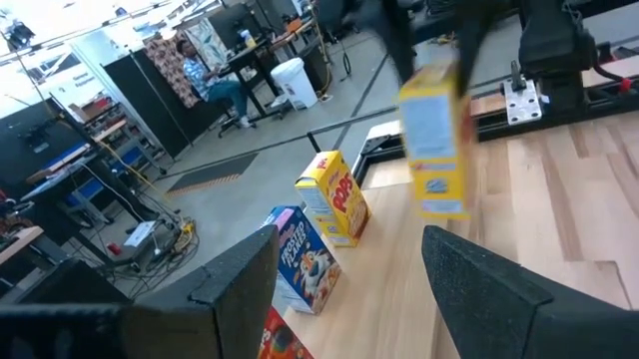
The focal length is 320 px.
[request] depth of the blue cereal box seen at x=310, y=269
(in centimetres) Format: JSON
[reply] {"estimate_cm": 39.0}
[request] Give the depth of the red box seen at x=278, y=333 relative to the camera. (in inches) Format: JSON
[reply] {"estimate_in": 11.9}
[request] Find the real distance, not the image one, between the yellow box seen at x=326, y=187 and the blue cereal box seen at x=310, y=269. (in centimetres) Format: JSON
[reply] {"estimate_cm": 10.5}
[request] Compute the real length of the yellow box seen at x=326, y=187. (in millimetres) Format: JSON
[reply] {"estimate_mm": 133}
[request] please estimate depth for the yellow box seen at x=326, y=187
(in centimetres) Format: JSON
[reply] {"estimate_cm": 42.2}
